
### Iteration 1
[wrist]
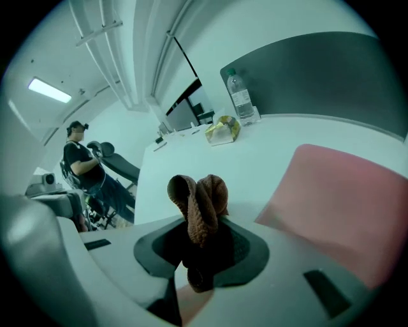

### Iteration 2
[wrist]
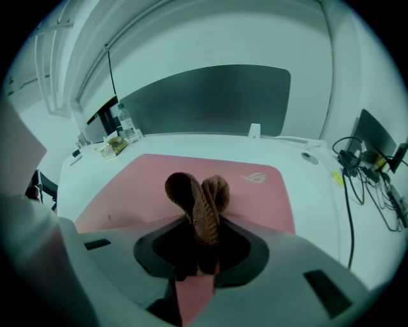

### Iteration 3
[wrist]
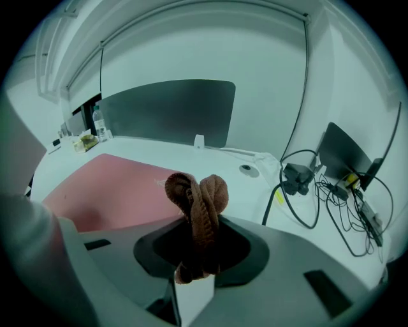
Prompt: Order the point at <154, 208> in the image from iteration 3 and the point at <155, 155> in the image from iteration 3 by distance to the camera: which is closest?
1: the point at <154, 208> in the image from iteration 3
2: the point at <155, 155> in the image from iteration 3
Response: 1

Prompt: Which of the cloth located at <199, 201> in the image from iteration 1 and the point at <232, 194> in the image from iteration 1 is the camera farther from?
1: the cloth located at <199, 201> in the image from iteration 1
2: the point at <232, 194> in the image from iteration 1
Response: 2

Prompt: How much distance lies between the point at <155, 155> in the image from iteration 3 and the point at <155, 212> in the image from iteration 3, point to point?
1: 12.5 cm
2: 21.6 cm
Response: 2

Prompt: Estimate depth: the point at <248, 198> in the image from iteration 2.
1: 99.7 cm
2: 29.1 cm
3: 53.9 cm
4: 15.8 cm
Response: 4

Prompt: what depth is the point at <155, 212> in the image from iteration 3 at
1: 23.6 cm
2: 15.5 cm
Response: 2

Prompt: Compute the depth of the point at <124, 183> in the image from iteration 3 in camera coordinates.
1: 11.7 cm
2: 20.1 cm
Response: 2

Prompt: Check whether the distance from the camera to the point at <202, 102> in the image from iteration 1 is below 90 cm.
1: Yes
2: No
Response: 2

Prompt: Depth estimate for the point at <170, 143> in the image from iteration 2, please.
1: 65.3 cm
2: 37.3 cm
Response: 2

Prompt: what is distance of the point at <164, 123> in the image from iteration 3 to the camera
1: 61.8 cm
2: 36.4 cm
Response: 2

